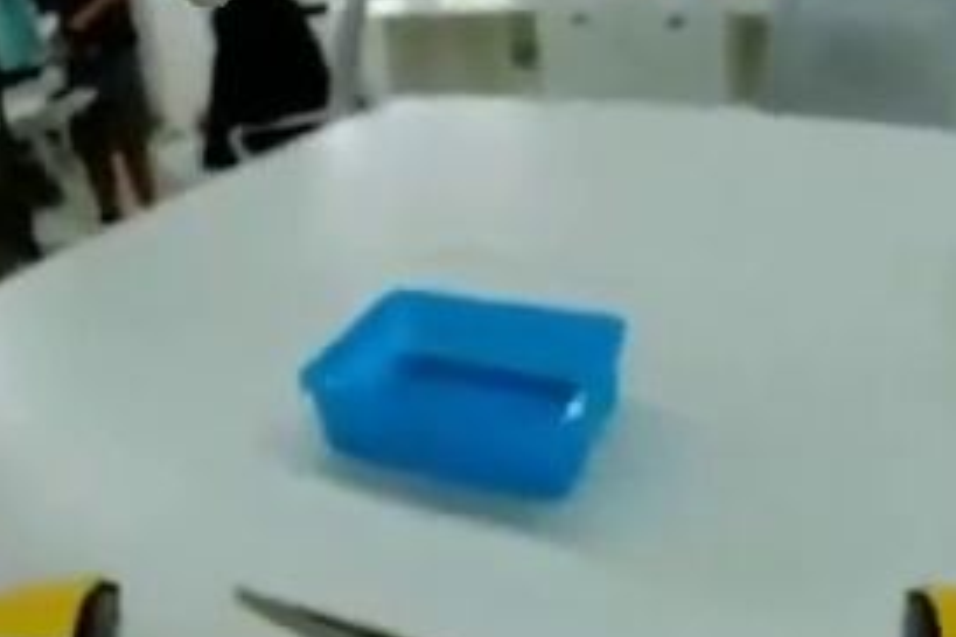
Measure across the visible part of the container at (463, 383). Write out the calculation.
Real size ≈ 18.2 cm
Opposite edges: (302, 374), (611, 414)
Size in pixels = sqrt((611 - 302)^2 + (414 - 374)^2) = 312 px
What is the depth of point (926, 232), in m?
0.653
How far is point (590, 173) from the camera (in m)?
0.877
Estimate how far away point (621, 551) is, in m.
0.347
